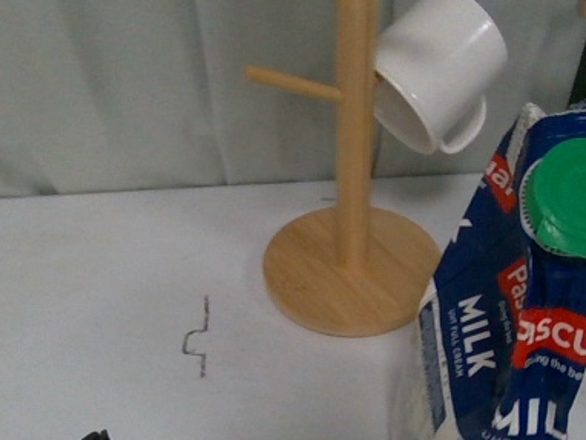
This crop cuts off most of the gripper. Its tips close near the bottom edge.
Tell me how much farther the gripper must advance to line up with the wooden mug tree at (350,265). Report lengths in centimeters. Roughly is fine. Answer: 30 centimeters.
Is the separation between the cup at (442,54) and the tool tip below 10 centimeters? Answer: no
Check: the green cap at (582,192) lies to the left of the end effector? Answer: no
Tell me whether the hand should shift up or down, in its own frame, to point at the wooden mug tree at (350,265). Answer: You'd move down.
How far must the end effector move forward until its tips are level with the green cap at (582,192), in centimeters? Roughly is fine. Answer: Looks like 8 centimeters.
